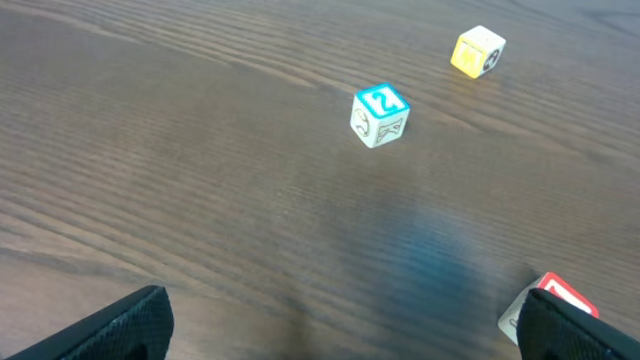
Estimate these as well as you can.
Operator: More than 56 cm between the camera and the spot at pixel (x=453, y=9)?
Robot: no
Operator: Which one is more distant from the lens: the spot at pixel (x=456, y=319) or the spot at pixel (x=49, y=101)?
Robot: the spot at pixel (x=49, y=101)
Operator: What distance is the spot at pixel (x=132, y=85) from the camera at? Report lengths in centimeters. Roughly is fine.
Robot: 30 cm
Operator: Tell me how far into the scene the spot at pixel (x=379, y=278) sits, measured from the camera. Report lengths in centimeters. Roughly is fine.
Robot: 22 cm
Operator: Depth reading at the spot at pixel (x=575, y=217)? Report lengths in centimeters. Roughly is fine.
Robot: 25 cm
